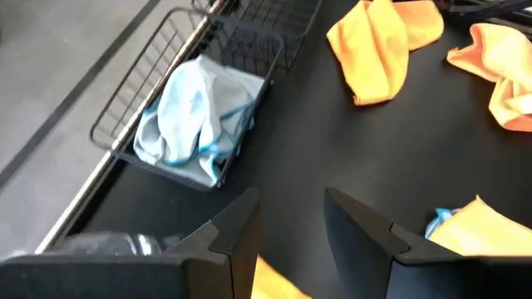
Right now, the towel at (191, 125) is thirty-eight centimetres from the gripper tips.
